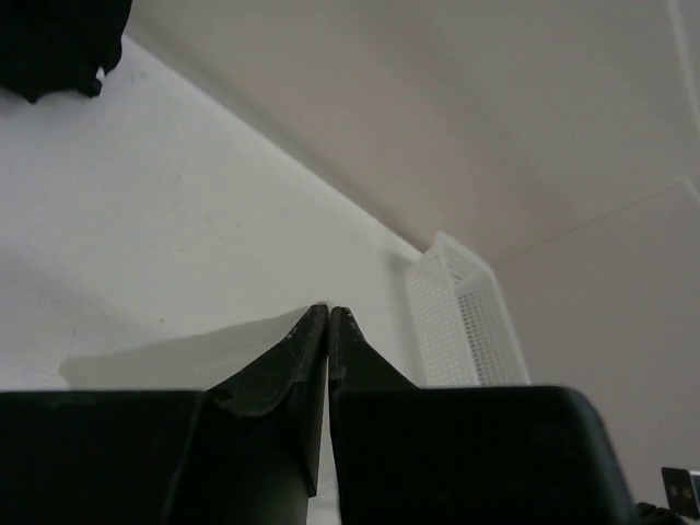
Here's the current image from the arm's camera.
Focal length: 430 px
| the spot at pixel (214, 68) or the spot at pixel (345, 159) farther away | The spot at pixel (345, 159) |
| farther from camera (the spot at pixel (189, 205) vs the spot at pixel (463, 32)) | The spot at pixel (463, 32) |
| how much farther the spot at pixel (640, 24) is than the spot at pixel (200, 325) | 5.2 in |
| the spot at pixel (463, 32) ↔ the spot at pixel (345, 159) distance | 10.9 in |
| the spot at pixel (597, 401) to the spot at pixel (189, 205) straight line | 31.2 in |
